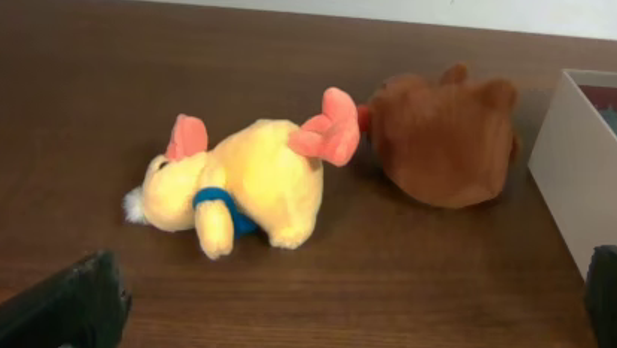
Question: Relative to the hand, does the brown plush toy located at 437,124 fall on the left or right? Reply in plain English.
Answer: Compared with the jaws, the brown plush toy located at 437,124 is off to the right.

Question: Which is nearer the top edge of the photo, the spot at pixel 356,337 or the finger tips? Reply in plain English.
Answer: The finger tips are nearer the top of the photo than the spot at pixel 356,337.

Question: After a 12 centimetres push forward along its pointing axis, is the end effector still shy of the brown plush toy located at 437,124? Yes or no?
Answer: yes

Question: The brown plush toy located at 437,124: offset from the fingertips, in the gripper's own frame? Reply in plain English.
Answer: In the end effector's own frame, reaching the brown plush toy located at 437,124 takes a move of 5.1 centimetres right, 8.5 centimetres down and 21.8 centimetres forward.

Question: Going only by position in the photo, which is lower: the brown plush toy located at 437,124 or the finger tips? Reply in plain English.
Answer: In the photo, the finger tips appear lower than the brown plush toy located at 437,124.

